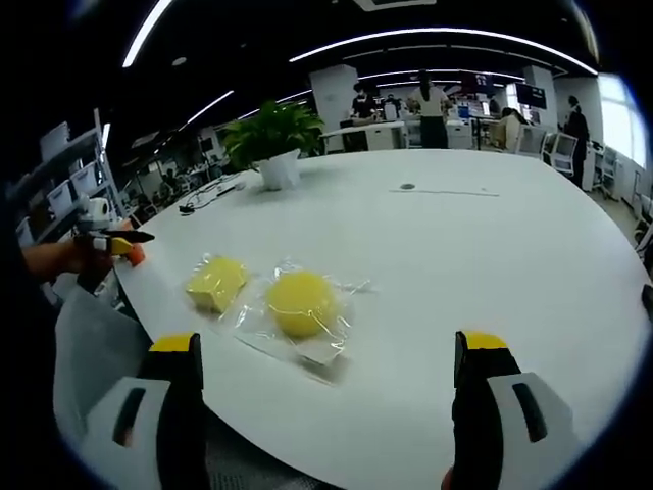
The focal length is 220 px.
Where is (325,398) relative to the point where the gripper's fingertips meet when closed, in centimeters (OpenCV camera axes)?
(-1.3, 9.2, 3.4)

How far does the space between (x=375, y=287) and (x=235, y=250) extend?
1.056 feet

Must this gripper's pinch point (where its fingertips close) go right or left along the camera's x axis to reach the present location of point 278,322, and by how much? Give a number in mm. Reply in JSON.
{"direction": "left", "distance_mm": 70}

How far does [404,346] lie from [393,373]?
3.2cm

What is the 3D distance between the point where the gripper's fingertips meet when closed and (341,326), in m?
0.11

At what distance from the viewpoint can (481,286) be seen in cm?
22.0

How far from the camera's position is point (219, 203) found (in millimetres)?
858

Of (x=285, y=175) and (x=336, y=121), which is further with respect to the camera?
(x=336, y=121)

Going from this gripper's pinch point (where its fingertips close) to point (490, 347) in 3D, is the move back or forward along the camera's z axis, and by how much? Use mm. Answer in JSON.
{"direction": "back", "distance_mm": 62}

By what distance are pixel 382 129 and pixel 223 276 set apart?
3.07 m

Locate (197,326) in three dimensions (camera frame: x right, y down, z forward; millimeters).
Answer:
(-202, 132, 269)

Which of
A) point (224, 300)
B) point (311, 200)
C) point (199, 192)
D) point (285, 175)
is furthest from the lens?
point (199, 192)

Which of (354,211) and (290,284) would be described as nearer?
(290,284)

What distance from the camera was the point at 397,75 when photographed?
177.25 inches

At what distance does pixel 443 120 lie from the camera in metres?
2.07

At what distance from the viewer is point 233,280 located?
324 millimetres

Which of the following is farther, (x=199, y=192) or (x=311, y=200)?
(x=199, y=192)

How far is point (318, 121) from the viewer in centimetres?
70.1

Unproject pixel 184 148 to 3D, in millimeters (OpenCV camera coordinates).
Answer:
(-3948, -2531, 4531)

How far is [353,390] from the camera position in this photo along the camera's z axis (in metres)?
0.16

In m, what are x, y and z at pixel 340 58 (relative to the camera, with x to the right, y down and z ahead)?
(0.301, -4.530, 3.919)

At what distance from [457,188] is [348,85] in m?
5.54

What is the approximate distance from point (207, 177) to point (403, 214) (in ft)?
17.52

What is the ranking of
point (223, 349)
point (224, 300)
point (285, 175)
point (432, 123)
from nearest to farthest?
point (223, 349)
point (224, 300)
point (285, 175)
point (432, 123)

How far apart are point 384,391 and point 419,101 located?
2.85 metres

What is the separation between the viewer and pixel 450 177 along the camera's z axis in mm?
545

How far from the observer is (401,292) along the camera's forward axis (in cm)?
25.3
